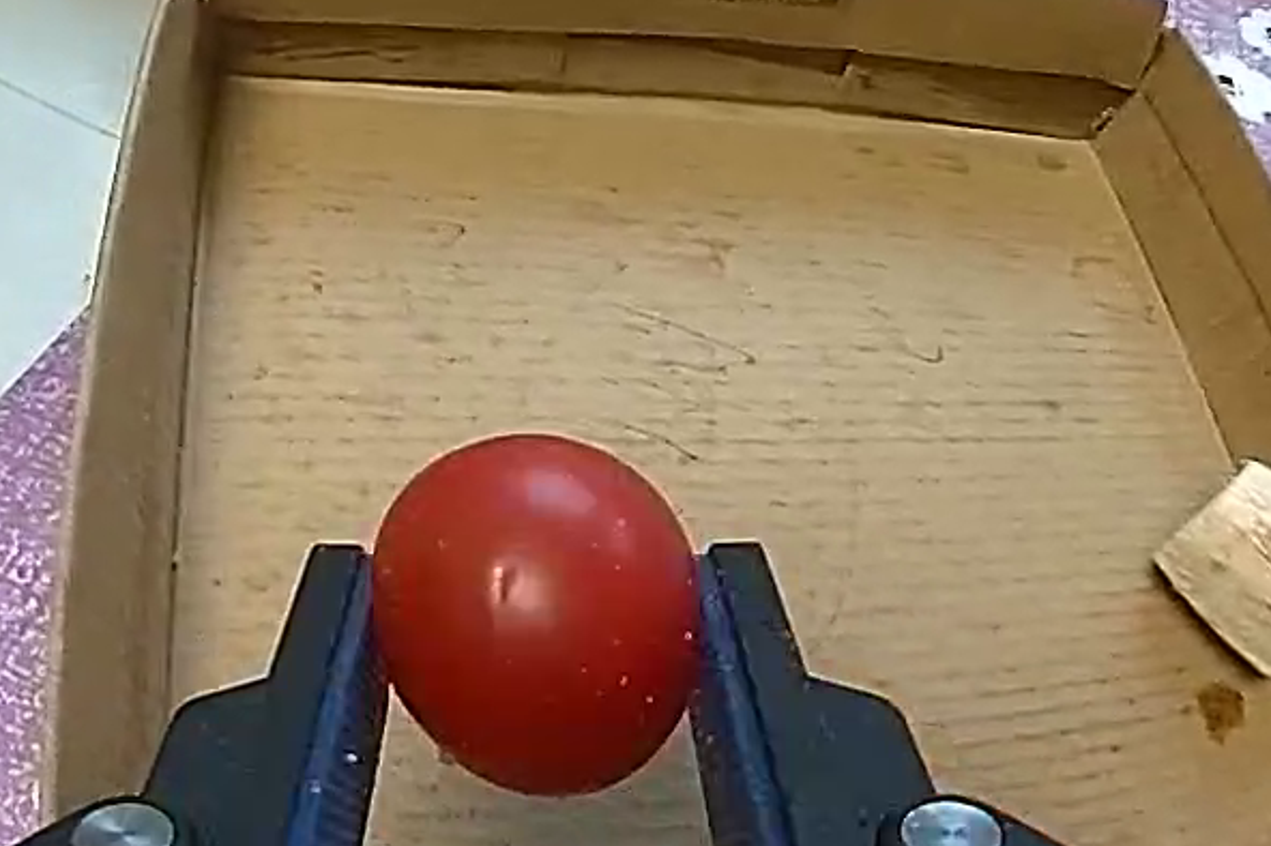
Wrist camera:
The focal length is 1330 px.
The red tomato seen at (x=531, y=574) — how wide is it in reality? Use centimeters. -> Probably around 2.7cm.
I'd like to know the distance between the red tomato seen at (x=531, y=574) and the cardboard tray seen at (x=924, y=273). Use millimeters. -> 160mm
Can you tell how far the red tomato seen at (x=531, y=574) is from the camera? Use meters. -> 0.105m, roughly.
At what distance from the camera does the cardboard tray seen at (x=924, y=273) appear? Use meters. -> 0.245m.
